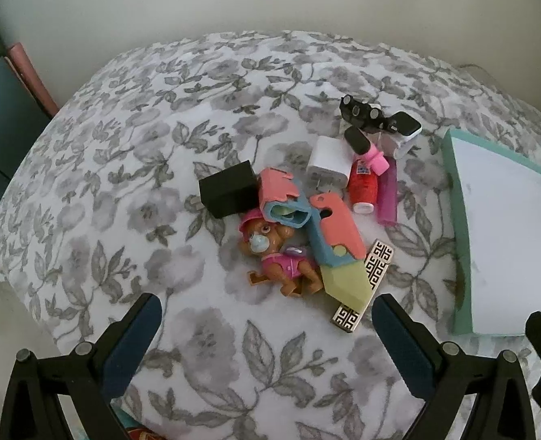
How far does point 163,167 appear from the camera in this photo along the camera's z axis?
0.934 ft

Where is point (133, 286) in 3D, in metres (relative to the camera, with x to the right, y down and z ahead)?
(-0.138, 0.066, 0.219)

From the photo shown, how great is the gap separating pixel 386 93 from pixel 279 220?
276 mm

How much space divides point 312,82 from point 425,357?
1.203 feet

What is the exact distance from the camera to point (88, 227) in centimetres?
26.0

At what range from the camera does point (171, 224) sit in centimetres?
24.6

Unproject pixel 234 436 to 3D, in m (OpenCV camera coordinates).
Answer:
(-0.029, 0.180, 0.147)

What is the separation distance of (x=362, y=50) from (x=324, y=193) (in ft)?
1.140

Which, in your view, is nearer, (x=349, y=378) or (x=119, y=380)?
(x=119, y=380)

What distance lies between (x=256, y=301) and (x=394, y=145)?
0.655 ft

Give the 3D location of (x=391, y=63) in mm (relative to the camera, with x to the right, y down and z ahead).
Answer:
(218, -281, 346)

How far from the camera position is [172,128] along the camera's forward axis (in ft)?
1.041

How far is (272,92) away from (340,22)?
29.4 centimetres

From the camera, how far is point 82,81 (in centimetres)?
74.5

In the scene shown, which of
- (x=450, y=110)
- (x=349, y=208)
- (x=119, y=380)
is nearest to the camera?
(x=119, y=380)

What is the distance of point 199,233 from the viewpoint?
238mm

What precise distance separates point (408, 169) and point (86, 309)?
393 mm

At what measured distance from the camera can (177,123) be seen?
0.320m

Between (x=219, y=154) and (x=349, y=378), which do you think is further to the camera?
(x=219, y=154)

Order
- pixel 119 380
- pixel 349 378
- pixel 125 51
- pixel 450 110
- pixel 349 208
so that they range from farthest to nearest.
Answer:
pixel 125 51 → pixel 450 110 → pixel 349 208 → pixel 349 378 → pixel 119 380

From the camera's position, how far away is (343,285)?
0.577ft

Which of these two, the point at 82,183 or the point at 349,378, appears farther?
the point at 82,183

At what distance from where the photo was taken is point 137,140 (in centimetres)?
31.8
